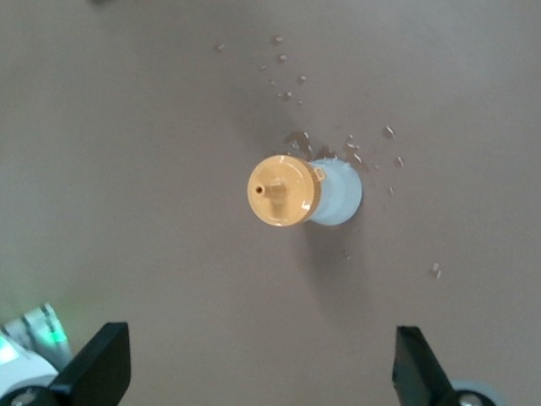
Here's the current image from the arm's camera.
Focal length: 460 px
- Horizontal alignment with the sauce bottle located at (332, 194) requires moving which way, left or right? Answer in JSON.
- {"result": "right"}
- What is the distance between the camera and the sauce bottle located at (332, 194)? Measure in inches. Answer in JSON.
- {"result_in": 13.6}
